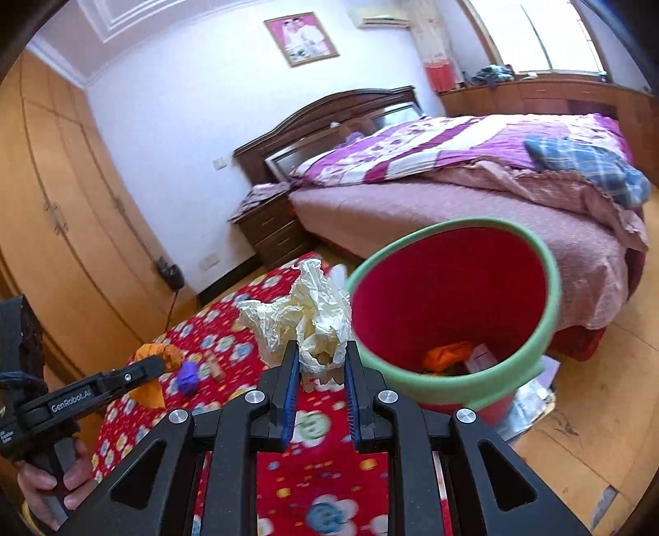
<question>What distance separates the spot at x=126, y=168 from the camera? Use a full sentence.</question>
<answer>From the lens, the spot at x=126, y=168 is about 1.44 m away.</answer>
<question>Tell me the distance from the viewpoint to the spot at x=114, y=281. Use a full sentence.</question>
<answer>Relative to the camera, the spot at x=114, y=281 sits at a depth of 0.86 m.</answer>
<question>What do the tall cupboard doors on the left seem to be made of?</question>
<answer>Light brown wood</answer>
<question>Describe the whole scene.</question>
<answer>This is a bedroom with a wooden bed, a dark bedside table, tall wardrobes and a framed picture on a pale wall. In front, a black gripper holds up a crumpled, cream-coloured wad near a large tub with a green rim. A red cloth with a flower pattern is spread on the floor, and part of someone's hand shows at the lower left.</answer>
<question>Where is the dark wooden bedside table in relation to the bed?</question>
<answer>It is next to the bed, on the left side of the headboard.</answer>
